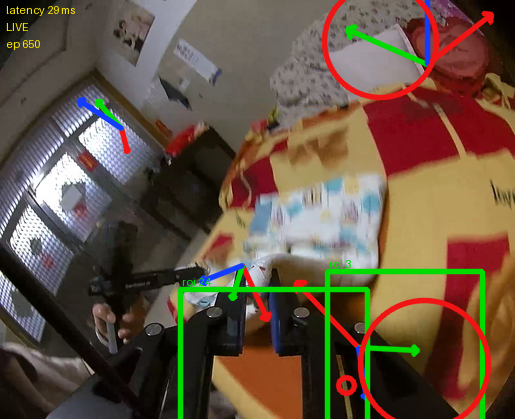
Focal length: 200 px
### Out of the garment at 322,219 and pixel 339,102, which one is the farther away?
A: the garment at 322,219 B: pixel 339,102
B

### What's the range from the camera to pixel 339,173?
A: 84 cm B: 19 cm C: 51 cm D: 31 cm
D

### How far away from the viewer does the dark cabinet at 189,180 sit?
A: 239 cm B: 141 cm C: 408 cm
A

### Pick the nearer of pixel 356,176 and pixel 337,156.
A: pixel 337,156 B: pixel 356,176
B

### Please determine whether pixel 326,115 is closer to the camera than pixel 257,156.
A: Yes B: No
A

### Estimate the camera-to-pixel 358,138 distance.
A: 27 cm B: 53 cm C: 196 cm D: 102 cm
A

